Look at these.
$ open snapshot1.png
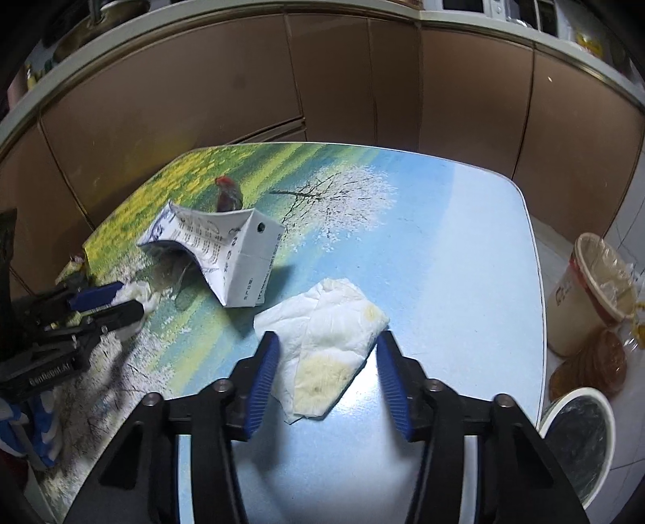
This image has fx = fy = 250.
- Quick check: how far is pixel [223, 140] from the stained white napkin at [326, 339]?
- Approx. 524 mm
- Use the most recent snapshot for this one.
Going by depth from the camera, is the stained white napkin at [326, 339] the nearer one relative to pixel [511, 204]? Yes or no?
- Yes
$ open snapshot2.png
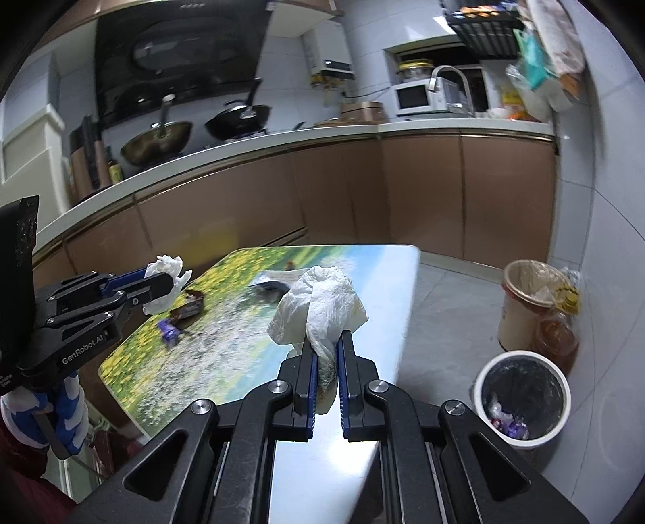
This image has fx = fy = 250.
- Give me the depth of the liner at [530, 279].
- Approx. 697 mm
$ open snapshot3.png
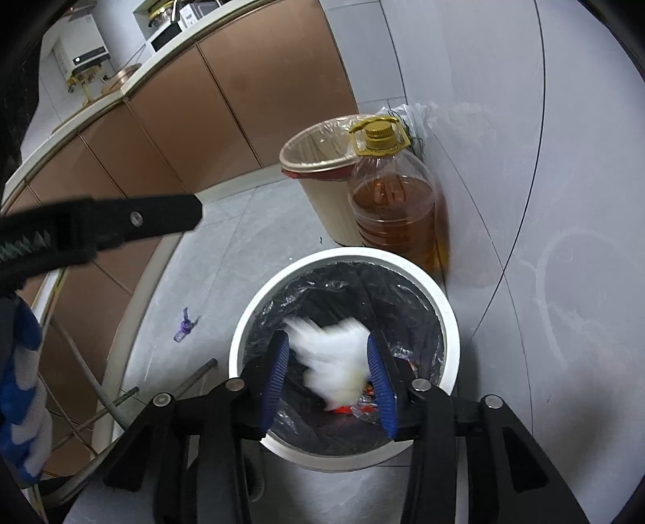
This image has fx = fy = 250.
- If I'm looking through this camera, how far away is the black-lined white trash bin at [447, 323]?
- Approx. 211 mm
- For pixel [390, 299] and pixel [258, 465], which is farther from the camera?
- Pixel [258, 465]
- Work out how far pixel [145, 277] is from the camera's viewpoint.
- Approx. 829 mm
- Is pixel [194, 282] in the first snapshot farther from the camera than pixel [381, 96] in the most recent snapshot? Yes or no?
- No
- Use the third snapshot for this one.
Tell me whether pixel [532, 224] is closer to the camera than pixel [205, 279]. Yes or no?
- Yes
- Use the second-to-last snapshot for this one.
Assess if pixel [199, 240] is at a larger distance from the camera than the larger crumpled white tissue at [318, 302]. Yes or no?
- Yes
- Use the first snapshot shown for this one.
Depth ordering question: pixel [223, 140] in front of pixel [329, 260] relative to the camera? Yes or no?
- No
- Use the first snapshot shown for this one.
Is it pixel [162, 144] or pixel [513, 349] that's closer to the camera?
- Pixel [513, 349]
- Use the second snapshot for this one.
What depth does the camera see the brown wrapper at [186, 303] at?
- Approx. 450 mm
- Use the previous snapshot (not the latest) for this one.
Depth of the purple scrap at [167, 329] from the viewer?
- Approx. 402 mm
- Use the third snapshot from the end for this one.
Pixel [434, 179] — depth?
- Approx. 222 mm
